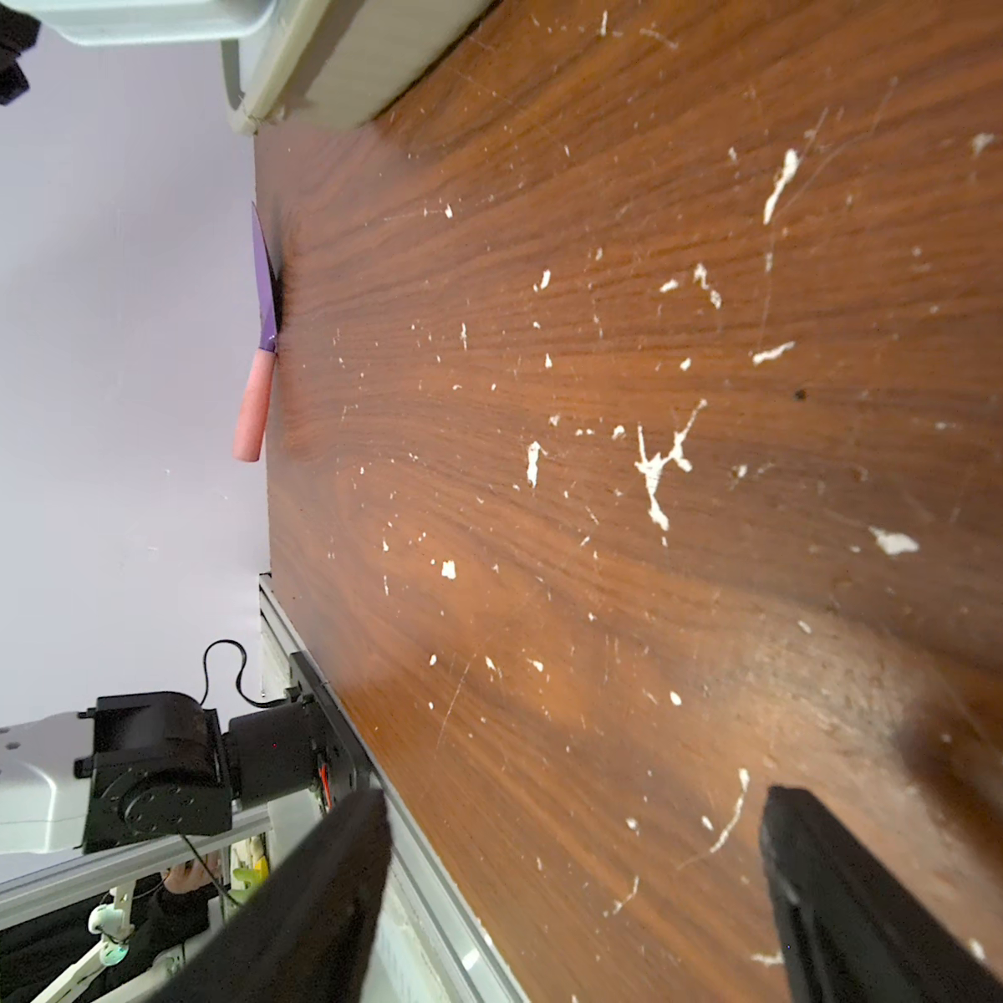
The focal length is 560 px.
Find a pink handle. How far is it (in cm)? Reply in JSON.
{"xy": [255, 402], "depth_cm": 53.9}
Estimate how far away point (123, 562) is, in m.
0.631
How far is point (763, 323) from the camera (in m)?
0.120
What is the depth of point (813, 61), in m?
0.108
